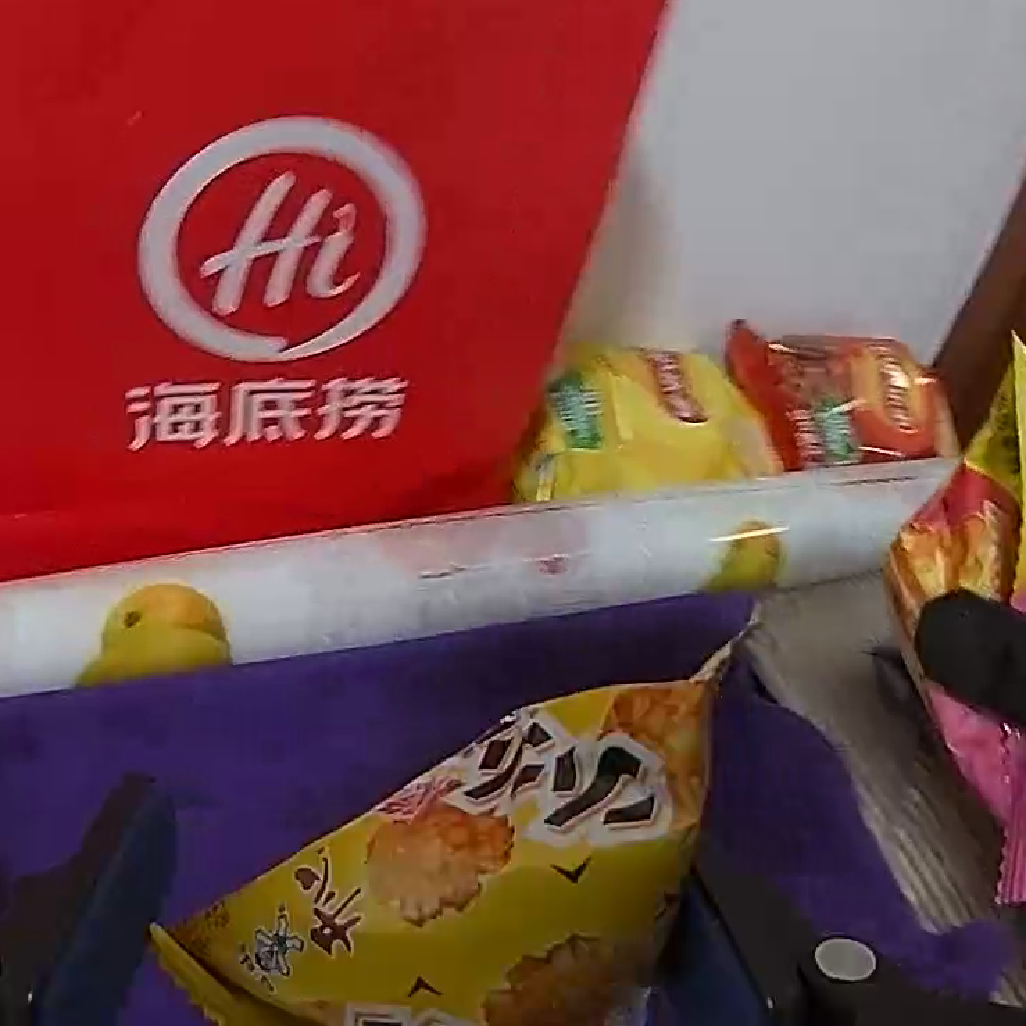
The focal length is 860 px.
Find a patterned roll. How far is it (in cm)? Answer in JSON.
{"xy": [135, 636], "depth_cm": 26.0}
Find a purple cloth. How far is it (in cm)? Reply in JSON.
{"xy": [272, 733], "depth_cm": 28.7}
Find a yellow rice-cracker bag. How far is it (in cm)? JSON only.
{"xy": [496, 861], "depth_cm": 8.5}
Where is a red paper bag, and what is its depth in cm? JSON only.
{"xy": [272, 164], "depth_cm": 21.8}
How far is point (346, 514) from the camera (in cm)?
33.6
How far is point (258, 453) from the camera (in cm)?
30.3
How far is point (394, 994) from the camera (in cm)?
8.6
